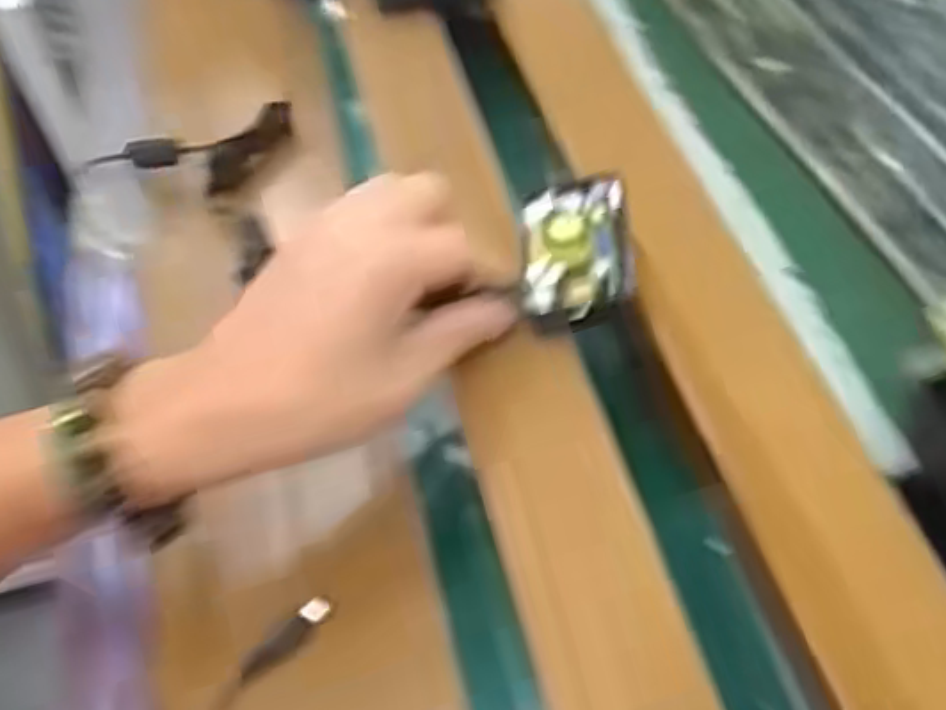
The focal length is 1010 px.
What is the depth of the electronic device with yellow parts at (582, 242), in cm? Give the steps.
Opposite edges: (576, 179), (575, 327)
Real size ≈ 5.9 cm
Size in pixels = √((576 - 575)² + (327 - 179)²) = 148 px
Distance from the camera = focal length × real size / size in pixels = 1010 × 5.9 / 148 = 40.3 cm
